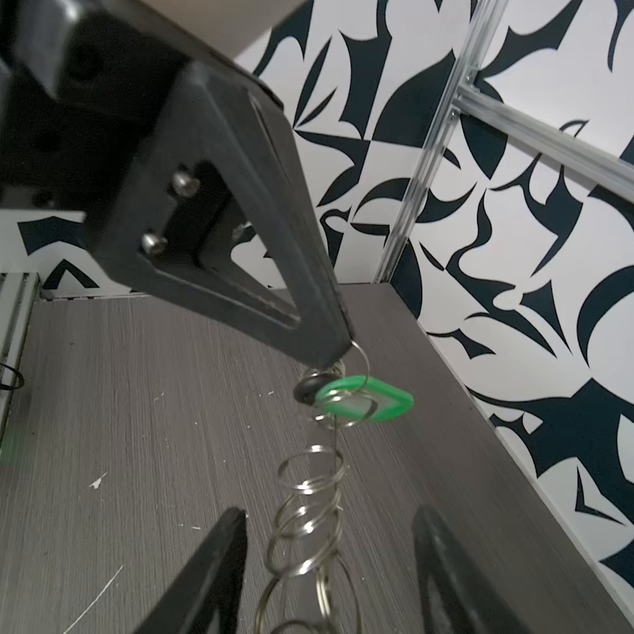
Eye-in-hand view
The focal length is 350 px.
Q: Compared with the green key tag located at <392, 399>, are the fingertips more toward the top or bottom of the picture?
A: bottom
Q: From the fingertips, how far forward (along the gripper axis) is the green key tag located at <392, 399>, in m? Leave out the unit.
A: 0.037
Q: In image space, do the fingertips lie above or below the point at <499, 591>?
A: above
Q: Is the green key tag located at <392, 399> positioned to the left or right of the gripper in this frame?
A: right
